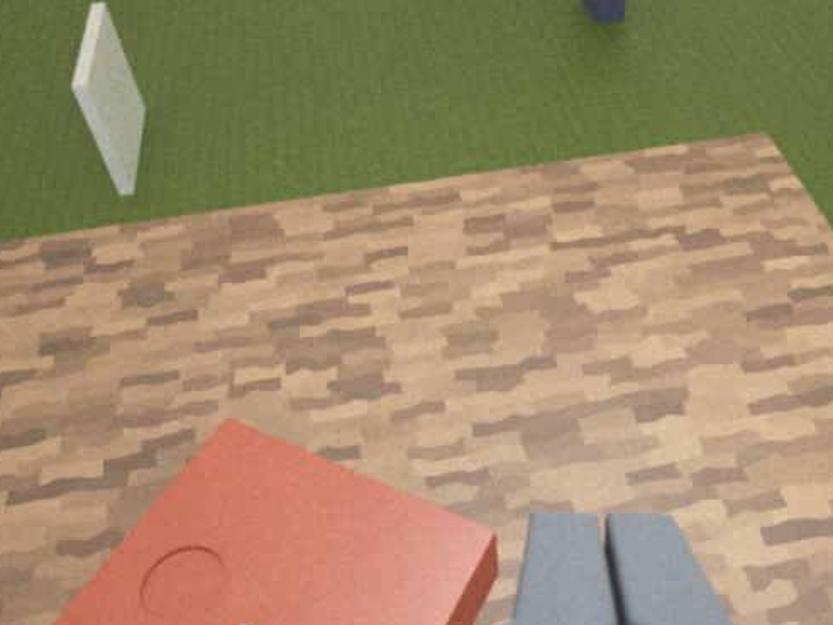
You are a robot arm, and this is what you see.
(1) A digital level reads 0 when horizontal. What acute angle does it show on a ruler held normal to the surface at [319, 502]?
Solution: approximately 90 deg
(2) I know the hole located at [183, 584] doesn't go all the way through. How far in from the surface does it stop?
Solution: approximately 0.3cm
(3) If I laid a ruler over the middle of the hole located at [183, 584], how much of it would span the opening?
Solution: approximately 3.9cm
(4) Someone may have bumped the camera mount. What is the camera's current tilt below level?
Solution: approximately 47 deg
